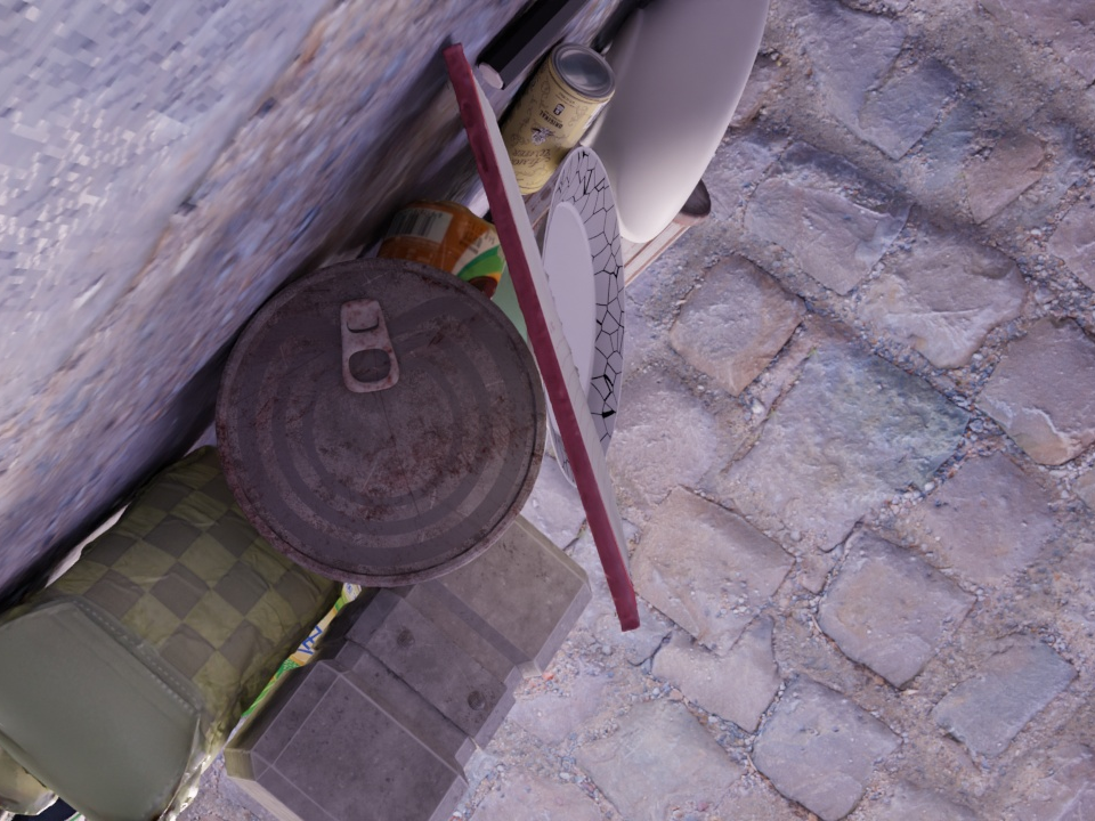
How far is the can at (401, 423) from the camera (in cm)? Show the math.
Endpoints: (216, 423), (545, 423)
Physical span: about 13.5 cm
Apparent span = 545 - 216 = 329 px
Focal length: about 1050 px
Depth = focal length * physical span / apparent span = 1050 * 13.5 / 329 = 43.1 cm
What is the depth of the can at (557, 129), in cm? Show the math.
Endpoints: (605, 59), (517, 183)
Physical span: about 8.0 cm
Apparent span = sqrt((605 - 517)^2 + (183 - 59)^2) = 152 px
Depth = focal length * physical span / apparent span = 1050 * 8.0 / 152 = 55.3 cm
